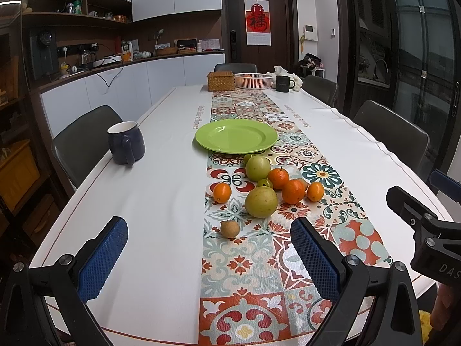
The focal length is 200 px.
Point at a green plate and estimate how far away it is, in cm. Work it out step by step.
Position in the image: (224, 136)
Endpoints: (195, 136), (277, 136)
Size in the image = 277 - 195 = 82 px
Actual size ≈ 21.5 cm
Distance from the camera = focal length · actual size / size in the image = 200 · 21.5 / 82 = 52.4 cm
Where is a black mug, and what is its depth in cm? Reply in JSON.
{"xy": [126, 143], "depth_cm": 40.4}
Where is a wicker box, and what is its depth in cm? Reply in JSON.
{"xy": [219, 80], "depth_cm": 106.1}
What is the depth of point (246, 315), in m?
0.165
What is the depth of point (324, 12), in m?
1.532
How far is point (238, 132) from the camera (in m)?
0.556
